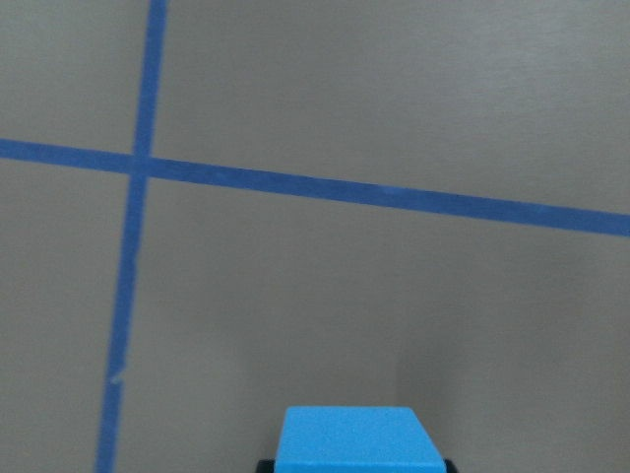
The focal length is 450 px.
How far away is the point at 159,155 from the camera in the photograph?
8.99 inches

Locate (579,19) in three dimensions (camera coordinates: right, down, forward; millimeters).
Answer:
(123, -100, 210)

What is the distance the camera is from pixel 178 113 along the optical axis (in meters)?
0.229

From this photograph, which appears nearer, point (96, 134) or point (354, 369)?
point (354, 369)

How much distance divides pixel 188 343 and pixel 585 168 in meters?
0.202

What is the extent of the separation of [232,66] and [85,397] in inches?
7.07

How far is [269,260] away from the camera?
0.218 m

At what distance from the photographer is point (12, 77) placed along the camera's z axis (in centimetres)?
24.1

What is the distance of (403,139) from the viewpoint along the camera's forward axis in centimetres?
21.5

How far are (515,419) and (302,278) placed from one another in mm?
114

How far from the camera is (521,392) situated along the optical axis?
0.201 m

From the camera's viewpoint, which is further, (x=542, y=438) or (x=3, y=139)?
(x=3, y=139)

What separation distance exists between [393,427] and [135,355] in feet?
0.436

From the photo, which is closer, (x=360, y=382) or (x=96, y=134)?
(x=360, y=382)

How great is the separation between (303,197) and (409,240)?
0.054m

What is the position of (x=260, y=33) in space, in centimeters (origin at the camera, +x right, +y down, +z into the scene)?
(-2.7, -10.1, 22.7)

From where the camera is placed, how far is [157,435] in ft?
0.714

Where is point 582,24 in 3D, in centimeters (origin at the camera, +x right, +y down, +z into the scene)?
(12.4, -9.8, 21.0)

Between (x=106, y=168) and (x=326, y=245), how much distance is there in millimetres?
119

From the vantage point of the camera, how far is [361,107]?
0.219 metres

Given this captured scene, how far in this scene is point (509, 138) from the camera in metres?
0.210
